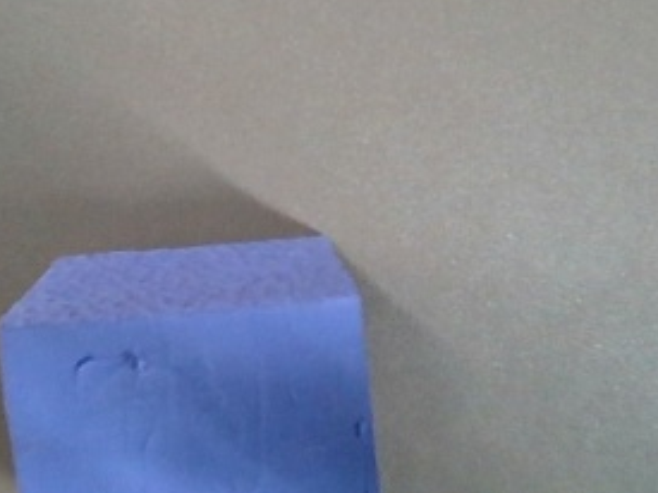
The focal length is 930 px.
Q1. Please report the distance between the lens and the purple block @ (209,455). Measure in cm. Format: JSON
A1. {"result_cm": 14.7}

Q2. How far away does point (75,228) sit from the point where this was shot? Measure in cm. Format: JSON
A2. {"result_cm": 19.7}

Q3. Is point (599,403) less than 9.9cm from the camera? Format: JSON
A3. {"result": false}

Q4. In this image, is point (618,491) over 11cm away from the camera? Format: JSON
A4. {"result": true}

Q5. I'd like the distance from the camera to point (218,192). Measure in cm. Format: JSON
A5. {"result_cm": 19.9}

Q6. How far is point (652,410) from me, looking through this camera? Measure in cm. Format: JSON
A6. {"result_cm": 21.9}

